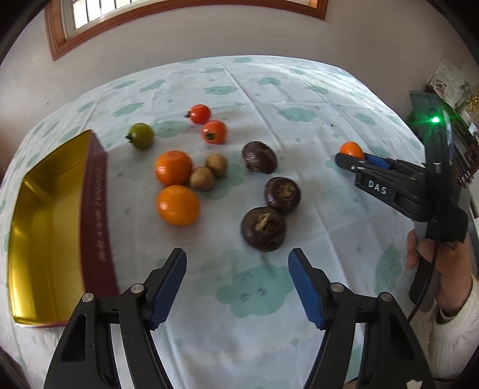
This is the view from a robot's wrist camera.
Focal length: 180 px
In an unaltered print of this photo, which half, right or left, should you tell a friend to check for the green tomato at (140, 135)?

left

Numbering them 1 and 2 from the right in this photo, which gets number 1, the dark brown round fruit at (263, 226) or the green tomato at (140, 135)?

the dark brown round fruit

